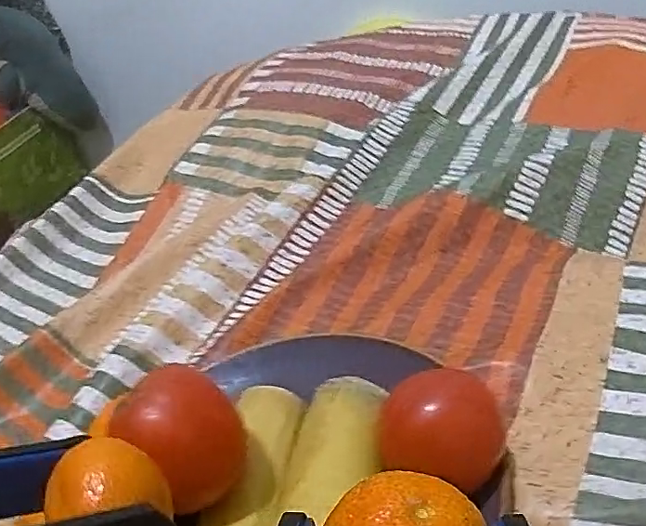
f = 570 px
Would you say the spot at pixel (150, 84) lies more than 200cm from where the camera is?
No
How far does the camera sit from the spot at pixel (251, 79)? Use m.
0.589m
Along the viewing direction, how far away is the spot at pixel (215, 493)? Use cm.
17.7cm
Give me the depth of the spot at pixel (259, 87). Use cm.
56.8cm
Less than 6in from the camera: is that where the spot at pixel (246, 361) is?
No
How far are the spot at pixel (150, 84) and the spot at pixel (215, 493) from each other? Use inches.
61.3in
